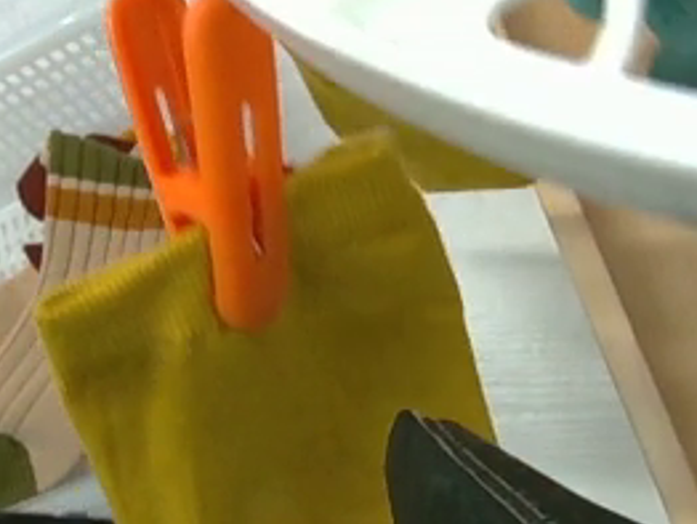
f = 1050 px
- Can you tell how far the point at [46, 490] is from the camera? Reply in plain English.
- 23.7 in or so.
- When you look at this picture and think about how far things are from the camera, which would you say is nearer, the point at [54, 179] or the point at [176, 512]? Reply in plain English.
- The point at [176, 512] is closest.
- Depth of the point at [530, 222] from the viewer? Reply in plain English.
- It's about 22.7 in away.
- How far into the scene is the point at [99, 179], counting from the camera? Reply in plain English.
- Roughly 22.4 in from the viewpoint.
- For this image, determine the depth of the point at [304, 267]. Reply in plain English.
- 6.7 in, roughly.
